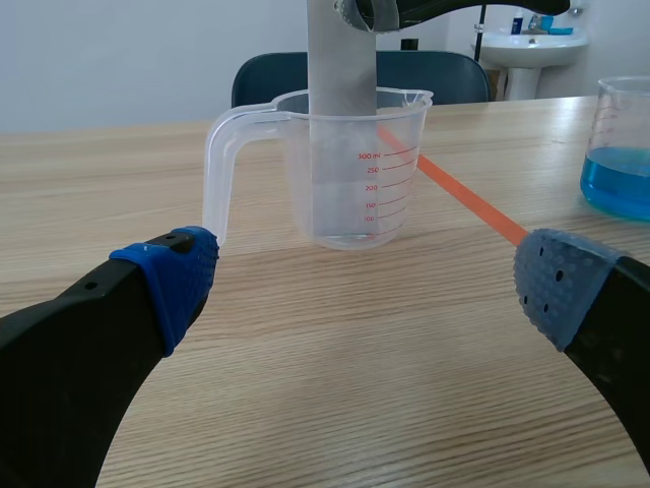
In camera coordinates, the spot at pixel [620, 73] has a depth of 202.1 centimetres.
In this image, the depth of the spot at pixel [183, 57] is roughly 124.0 centimetres.
Checking the spot at pixel [398, 148] against the spot at pixel [73, 326], the one with less depth is the spot at pixel [73, 326].
The actual distance between the spot at pixel [183, 57] and the spot at pixel [442, 351] is close to 134.4 centimetres.
Of the spot at pixel [473, 102] and the spot at pixel [442, 351], the more distant from the viewpoint is the spot at pixel [473, 102].
A straight line from the spot at pixel [73, 326] to the spot at pixel [398, 148] would be 17.6 centimetres long.
